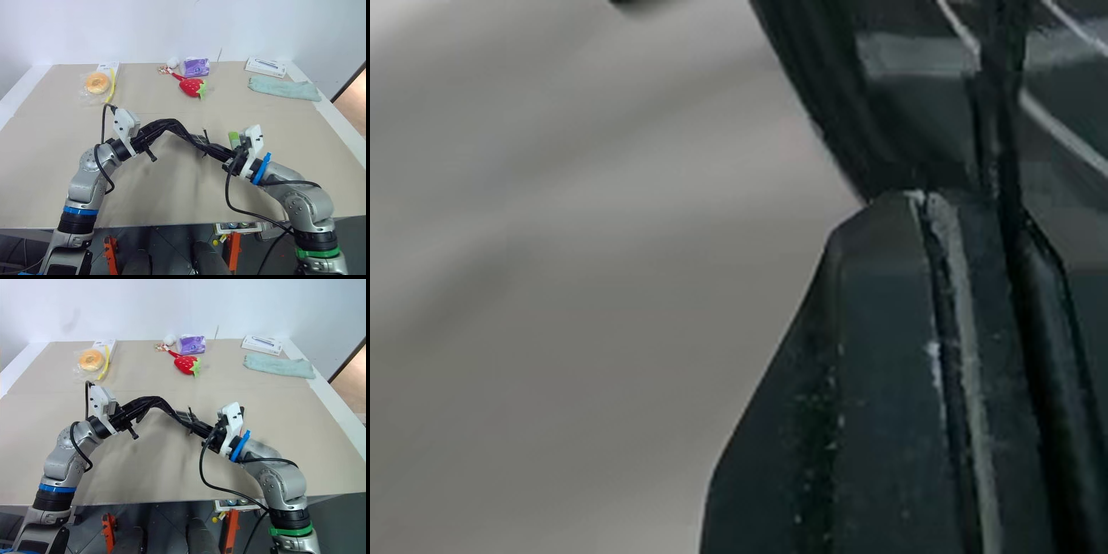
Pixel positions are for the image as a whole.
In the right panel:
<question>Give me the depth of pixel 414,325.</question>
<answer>about 250 mm</answer>
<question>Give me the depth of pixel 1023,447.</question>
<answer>about 63 mm</answer>
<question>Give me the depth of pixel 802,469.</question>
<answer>about 64 mm</answer>
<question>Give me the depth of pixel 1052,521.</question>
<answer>about 60 mm</answer>
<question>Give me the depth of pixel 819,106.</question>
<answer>about 114 mm</answer>
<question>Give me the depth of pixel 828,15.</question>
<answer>about 113 mm</answer>
